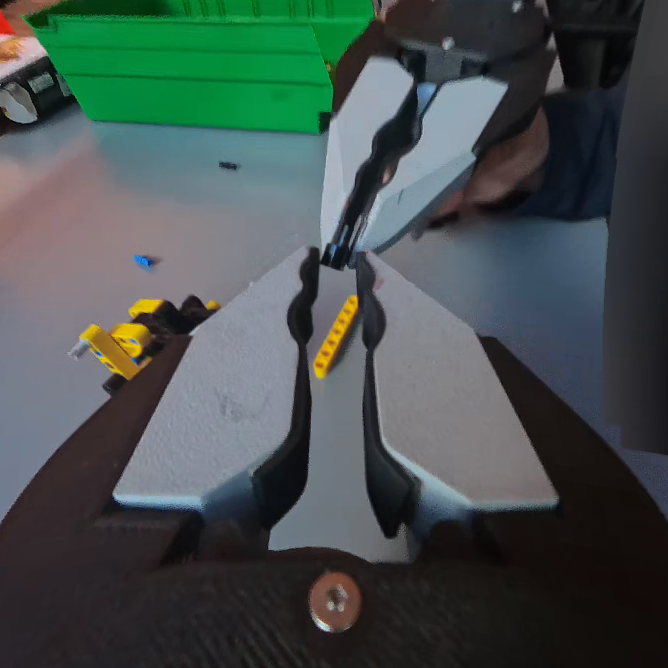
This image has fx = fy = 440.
[request] how far away is the surface at (362, 238) from the camera in this shot
[reply] 15.8 cm
[request] Please report the distance between the lens and the surface at (105, 156).
[reply] 41.1 cm
[request] Depth difference? the surface at (60, 89) vs. the surface at (24, 411).
[reply] 24.0 cm
[request] does the camera sit more than 10 cm from the surface at (593, 459)
Write 1 for yes and 0 for no.
[reply] 0
[request] distance camera the surface at (352, 476)
[reply] 20.5 cm
[request] Depth reading at the surface at (471, 93)?
[reply] 17.3 cm
